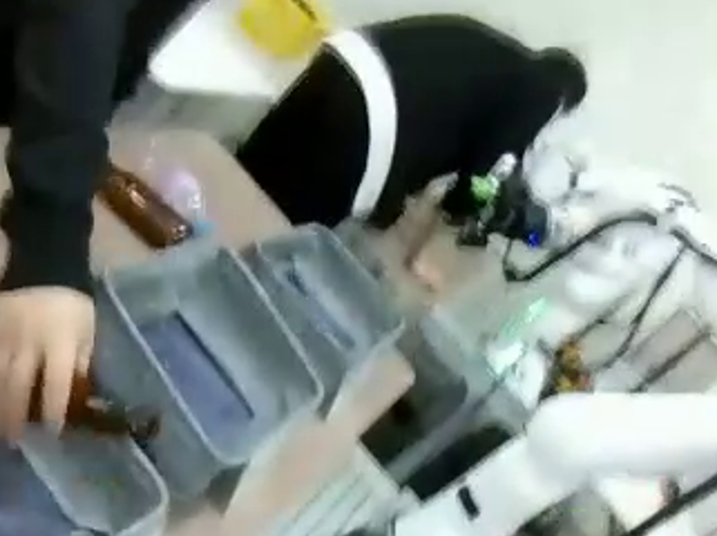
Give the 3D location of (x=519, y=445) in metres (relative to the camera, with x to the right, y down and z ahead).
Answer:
(0.241, 0.257, 1.166)

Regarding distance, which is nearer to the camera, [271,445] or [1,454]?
[1,454]

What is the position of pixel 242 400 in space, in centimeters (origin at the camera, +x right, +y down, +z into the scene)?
(-13.7, 15.6, 94.2)

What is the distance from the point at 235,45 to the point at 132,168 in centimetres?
118.9

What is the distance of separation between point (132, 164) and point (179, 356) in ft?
1.25

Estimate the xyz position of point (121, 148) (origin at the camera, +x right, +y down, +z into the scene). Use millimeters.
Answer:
(-349, -185, 1171)

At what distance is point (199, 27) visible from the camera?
209.3 centimetres

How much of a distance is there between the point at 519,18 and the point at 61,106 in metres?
2.88

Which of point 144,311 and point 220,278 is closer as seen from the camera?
point 144,311

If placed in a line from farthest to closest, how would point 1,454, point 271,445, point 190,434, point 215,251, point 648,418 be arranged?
point 648,418, point 215,251, point 271,445, point 190,434, point 1,454

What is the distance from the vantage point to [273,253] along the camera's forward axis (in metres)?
1.22

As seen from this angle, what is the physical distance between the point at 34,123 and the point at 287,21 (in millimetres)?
2035

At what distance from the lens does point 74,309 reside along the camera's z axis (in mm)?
587

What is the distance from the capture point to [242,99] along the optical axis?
2.00 metres

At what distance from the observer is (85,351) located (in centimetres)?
59.3

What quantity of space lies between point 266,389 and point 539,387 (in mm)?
1509

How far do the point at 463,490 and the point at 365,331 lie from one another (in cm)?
30.5

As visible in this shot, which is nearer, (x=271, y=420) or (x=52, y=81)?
(x=52, y=81)

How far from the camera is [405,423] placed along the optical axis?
254.1 cm

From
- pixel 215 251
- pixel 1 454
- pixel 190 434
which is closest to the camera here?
pixel 1 454

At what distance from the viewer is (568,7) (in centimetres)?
319.5

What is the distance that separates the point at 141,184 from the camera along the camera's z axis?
3.448 ft

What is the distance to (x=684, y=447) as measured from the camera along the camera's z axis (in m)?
1.01
